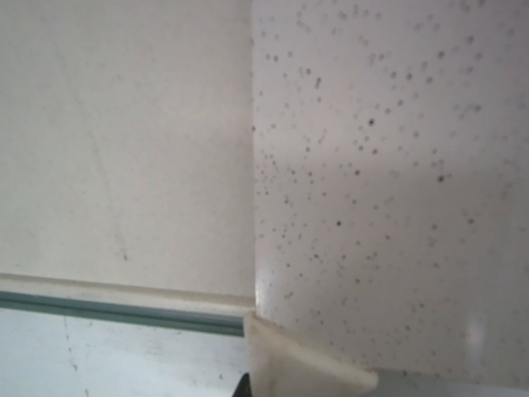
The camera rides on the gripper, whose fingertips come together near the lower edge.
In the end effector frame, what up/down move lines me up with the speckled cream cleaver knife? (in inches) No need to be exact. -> Up by 3 inches
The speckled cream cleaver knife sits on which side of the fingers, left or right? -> Right
